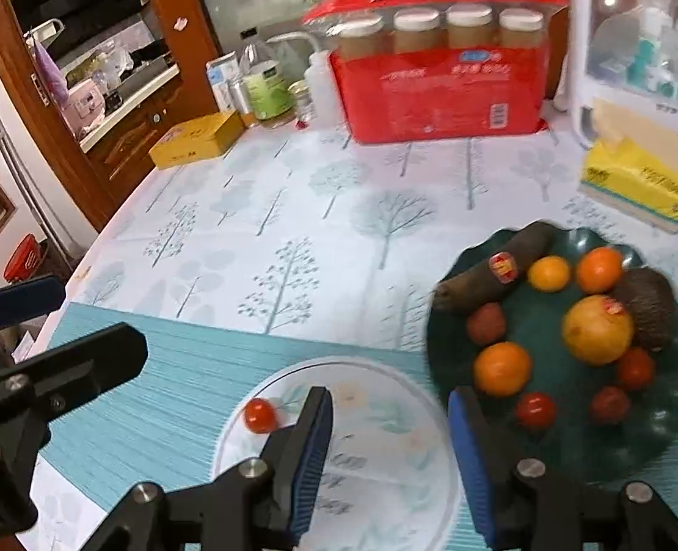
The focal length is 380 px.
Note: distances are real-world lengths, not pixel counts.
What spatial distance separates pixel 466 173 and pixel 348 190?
150mm

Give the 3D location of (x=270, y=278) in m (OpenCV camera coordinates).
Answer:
(-0.073, 0.002, 0.397)

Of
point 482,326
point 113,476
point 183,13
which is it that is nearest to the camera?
point 482,326

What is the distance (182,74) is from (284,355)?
73.7 cm

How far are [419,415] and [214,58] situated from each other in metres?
0.767

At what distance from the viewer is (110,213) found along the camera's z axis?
49.04 inches

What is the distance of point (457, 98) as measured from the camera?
0.431 meters

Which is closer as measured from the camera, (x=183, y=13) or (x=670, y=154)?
(x=670, y=154)

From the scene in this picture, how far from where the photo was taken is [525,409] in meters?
0.221

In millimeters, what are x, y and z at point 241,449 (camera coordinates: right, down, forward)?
(-85, 142, 281)

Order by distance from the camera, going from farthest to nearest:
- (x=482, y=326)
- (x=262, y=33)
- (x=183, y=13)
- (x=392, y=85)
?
(x=183, y=13)
(x=262, y=33)
(x=392, y=85)
(x=482, y=326)

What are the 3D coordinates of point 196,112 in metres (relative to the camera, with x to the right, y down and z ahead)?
(-0.350, -0.390, 0.789)

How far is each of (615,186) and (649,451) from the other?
0.290 m

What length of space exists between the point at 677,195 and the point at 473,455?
0.397m

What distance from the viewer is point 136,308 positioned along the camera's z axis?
0.432 meters

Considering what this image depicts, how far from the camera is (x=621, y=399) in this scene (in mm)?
194

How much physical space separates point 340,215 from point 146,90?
1.501m

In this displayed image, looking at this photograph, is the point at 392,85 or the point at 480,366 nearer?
the point at 480,366

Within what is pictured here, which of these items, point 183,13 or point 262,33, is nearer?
point 262,33

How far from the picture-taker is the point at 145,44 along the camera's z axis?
1.789 metres

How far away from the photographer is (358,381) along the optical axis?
296 mm

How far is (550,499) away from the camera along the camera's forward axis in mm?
56

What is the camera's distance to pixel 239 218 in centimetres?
48.8
